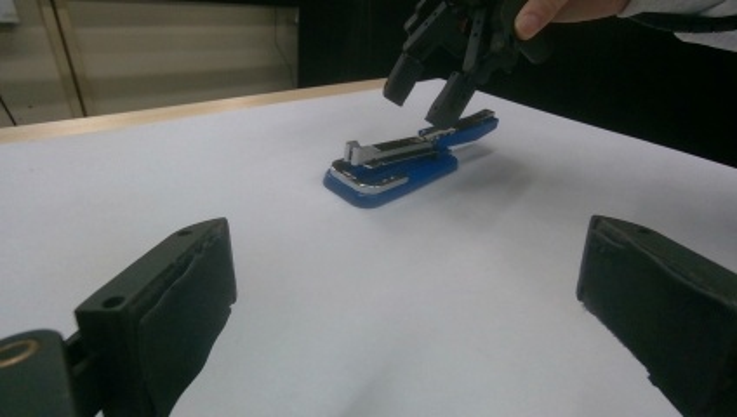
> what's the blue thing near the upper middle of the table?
It's a blue stapler with shiny metal parts, opened out.
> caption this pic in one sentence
A wrist or gripper camera looks across a white table at an office tool, with another gripper and a human hand just above it.
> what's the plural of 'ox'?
The plural of 'ox' is 'oxen'.
> Estimate how far from the lens the point at x=25, y=264 is. Use m. Number only.
0.198
> I want to know how far the stapler at x=391, y=169 is from the camera. Use m. Number only.
0.314
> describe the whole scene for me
A white tabletop with a light wooden edge fills most of the view, with dark gripper jaws at the lower left and right. Farther back, a second dark gripper, with a person's hand touching it, is held over an item on the table. Behind the table there are beige panels on the left and a dark area on the right.
> Which is further off, the point at x=515, y=384 or the point at x=105, y=98?
point at x=105, y=98
